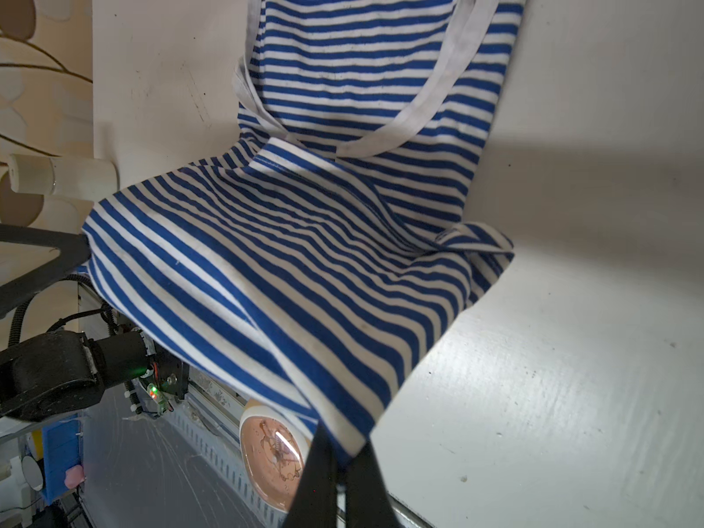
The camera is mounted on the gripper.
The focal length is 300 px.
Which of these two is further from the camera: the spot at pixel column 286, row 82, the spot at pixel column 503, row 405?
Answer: The spot at pixel column 286, row 82.
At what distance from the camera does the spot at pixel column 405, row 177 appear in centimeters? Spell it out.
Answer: Nineteen centimetres.
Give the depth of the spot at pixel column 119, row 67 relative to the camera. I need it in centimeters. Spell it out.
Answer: Forty-one centimetres.
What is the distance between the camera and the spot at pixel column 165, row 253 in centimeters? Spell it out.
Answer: Fourteen centimetres.
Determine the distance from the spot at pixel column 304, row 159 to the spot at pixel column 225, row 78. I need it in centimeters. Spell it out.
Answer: Seventeen centimetres.
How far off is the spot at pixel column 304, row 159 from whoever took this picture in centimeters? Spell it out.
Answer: Twenty centimetres.
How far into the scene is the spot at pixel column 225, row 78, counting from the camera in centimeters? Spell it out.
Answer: Twenty-nine centimetres.
